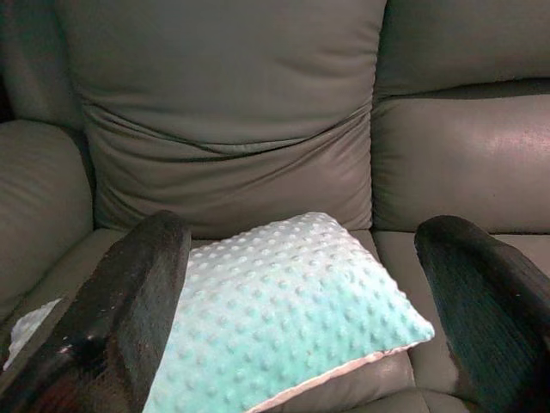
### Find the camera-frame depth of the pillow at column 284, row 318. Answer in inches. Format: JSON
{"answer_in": 13.9}

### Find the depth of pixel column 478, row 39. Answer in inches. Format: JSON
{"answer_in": 20.9}

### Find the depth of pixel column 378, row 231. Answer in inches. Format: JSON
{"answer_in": 25.5}

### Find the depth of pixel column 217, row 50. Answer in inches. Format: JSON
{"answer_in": 19.3}

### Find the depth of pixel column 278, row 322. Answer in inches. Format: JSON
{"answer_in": 13.7}

